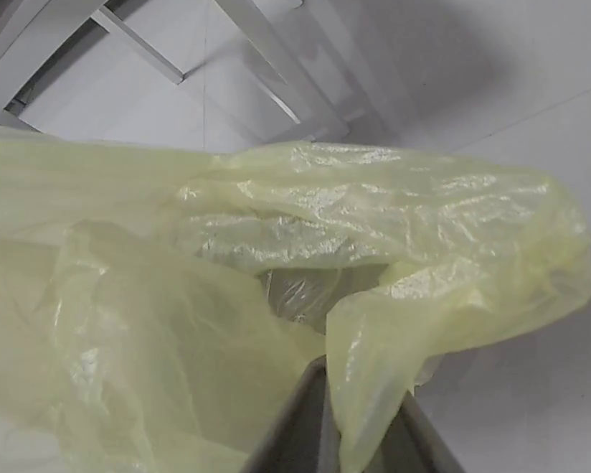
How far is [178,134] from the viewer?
75.8 cm

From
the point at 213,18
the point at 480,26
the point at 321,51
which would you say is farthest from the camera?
the point at 213,18

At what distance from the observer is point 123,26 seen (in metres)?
0.673

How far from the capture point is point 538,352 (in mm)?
337

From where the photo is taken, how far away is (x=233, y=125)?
2.219 ft

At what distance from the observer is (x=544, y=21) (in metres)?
0.403

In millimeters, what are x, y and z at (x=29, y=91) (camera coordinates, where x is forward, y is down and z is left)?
(1558, -648, 1343)

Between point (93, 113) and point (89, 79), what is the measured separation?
240 mm

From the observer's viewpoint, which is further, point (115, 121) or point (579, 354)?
point (115, 121)

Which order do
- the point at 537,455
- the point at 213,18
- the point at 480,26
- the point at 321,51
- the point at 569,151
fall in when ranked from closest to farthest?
the point at 537,455 → the point at 569,151 → the point at 480,26 → the point at 321,51 → the point at 213,18

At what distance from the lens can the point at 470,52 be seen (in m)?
0.457

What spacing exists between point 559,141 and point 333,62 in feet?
1.269

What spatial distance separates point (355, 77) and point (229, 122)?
0.260 m

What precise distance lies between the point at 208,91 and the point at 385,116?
1.404 ft

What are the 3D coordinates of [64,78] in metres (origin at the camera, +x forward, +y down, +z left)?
(1.338, -0.607, 0.981)

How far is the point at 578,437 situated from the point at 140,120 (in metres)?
0.998

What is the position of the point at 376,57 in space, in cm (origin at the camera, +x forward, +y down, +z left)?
(54.4, -28.7, -12.7)

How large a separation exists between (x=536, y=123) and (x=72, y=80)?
5.015 feet

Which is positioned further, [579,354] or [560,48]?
[560,48]

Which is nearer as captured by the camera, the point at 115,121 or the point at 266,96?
the point at 266,96

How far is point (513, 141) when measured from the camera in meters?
0.398

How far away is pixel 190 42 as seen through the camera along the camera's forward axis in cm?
86.8

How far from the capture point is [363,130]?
0.519 metres
